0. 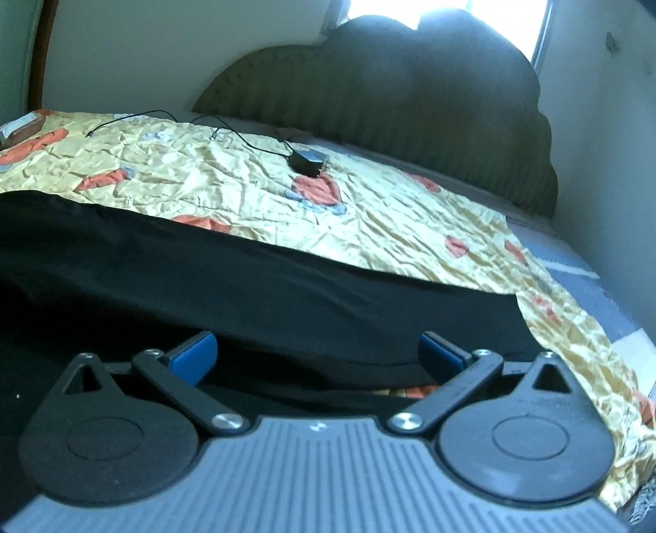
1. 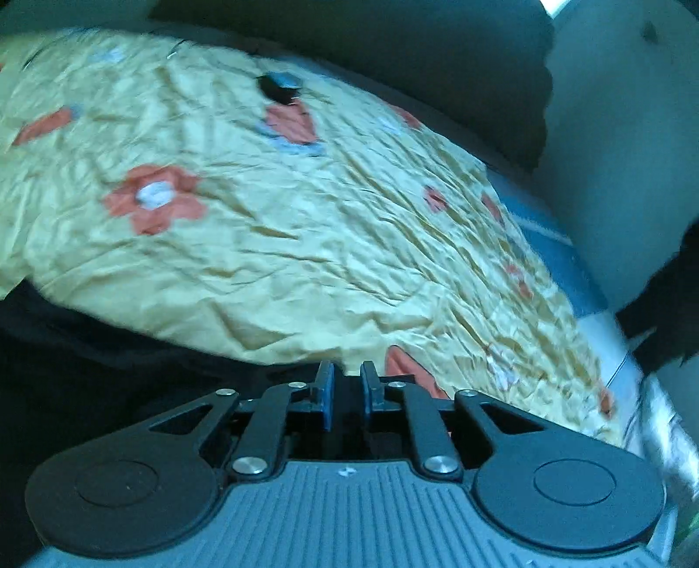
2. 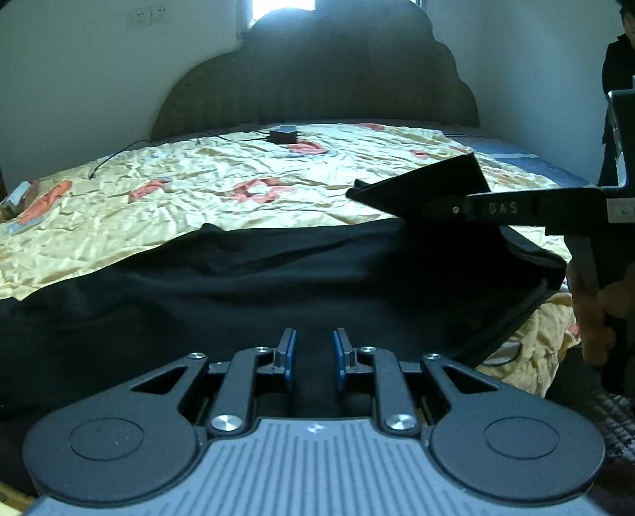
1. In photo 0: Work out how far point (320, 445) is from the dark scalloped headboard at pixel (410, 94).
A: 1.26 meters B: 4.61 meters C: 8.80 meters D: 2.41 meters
A
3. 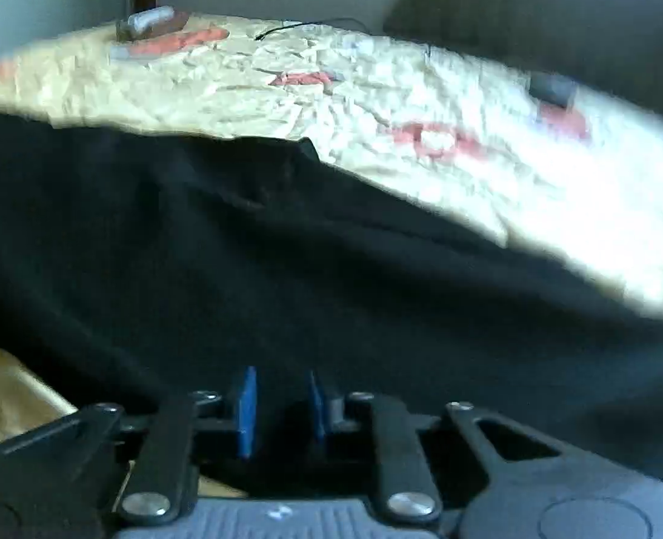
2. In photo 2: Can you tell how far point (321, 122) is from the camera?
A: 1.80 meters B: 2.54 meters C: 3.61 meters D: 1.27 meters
D
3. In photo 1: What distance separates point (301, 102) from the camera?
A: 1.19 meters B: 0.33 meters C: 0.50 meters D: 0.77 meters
C
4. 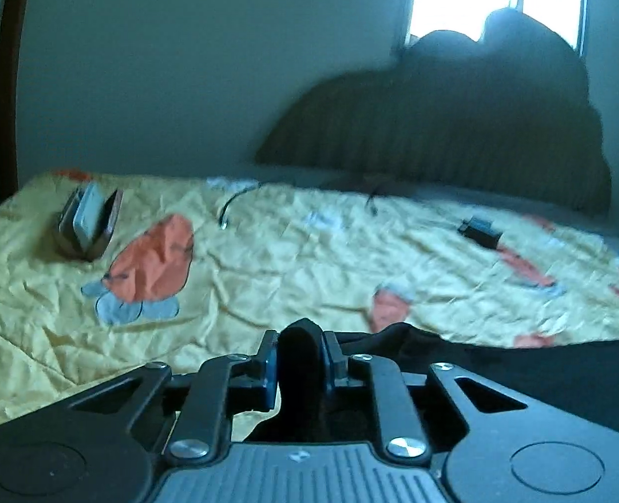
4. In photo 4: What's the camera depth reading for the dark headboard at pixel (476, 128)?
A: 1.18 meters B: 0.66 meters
A
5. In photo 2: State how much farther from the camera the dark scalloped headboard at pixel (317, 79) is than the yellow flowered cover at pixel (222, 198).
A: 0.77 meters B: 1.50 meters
A
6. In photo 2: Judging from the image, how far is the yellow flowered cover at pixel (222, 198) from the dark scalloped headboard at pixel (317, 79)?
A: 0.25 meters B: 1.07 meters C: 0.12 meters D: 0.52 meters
B
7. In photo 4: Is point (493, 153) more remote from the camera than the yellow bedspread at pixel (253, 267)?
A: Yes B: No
A
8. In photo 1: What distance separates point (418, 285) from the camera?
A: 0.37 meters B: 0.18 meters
A
